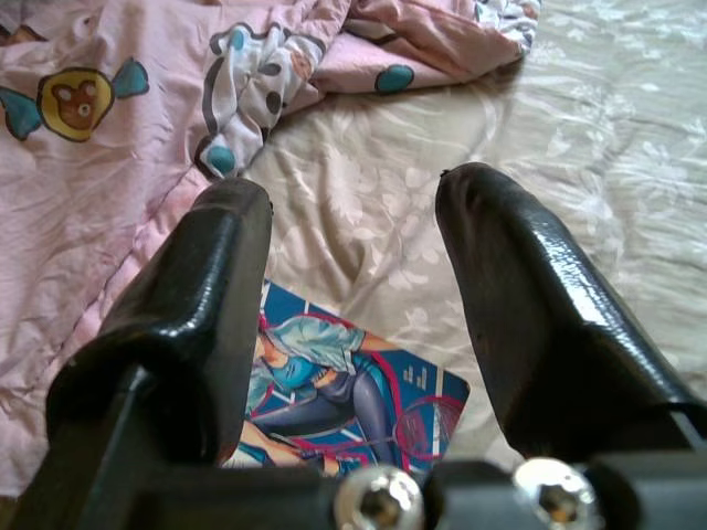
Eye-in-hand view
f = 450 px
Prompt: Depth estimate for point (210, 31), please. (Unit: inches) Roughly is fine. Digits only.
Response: 18

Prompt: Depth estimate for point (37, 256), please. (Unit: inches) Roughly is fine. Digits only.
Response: 14

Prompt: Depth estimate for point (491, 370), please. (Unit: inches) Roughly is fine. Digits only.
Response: 3

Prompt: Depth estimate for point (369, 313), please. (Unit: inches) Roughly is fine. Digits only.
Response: 15

